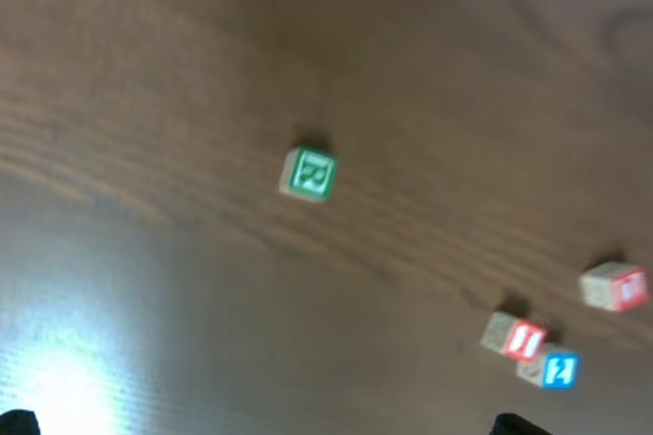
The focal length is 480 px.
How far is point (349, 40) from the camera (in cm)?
35.5
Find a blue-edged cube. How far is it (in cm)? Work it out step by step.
Pixel: (549, 370)
Endpoints: (547, 343), (547, 388)
Span in pixels = 388 - 343 = 45 px
Actual span ≈ 3.7 cm
Distance from the camera = focal length × actual span / span in pixels = 480 × 3.7 / 45 = 39.5 cm
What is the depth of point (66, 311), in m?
0.348
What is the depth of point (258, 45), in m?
0.345
